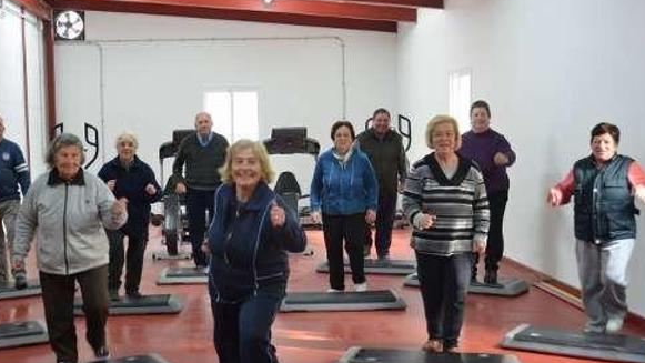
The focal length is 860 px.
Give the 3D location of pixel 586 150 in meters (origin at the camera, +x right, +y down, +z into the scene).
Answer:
(2.01, -0.23, 6.65)

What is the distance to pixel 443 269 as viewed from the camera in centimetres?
477

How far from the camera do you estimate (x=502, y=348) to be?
527 cm

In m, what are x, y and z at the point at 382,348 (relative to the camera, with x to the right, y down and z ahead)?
(0.36, 1.02, 5.23)

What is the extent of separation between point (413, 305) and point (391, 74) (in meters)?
7.90

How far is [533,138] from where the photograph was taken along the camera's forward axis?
781cm

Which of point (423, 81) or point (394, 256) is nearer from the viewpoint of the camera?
point (394, 256)

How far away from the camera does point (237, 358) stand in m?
3.91

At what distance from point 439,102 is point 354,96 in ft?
9.35

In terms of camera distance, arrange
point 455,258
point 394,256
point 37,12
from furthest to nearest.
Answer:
point 37,12 > point 394,256 > point 455,258

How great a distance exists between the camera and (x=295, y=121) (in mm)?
13700

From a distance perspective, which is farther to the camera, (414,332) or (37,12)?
(37,12)

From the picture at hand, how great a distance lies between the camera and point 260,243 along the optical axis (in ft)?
11.7

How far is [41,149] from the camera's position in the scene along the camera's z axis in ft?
40.0

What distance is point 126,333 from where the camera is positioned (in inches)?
223

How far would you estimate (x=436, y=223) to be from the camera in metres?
4.66

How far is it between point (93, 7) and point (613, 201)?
376 inches

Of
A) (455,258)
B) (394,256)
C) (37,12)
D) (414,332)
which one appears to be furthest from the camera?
(37,12)

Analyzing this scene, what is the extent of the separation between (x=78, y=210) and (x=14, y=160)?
3.04 meters

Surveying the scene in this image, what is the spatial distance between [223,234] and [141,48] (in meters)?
10.2

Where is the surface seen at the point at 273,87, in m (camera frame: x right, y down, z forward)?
(-0.78, -1.50, 13.62)

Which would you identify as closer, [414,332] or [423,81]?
[414,332]

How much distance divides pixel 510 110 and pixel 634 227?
3286 millimetres
